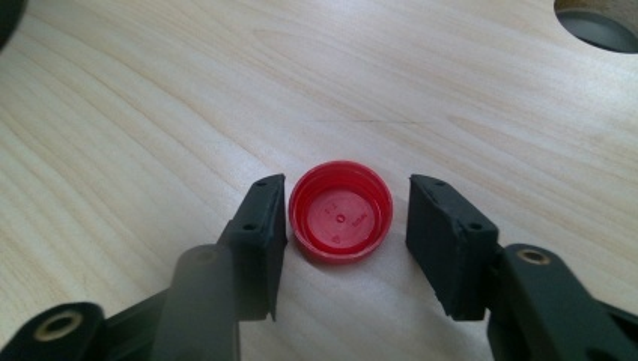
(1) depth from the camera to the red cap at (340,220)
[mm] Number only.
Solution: 99
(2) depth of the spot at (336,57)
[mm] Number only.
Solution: 148
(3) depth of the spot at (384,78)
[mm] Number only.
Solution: 141
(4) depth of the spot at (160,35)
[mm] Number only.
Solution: 163
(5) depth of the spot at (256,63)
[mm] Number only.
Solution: 150
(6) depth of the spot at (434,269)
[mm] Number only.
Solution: 78
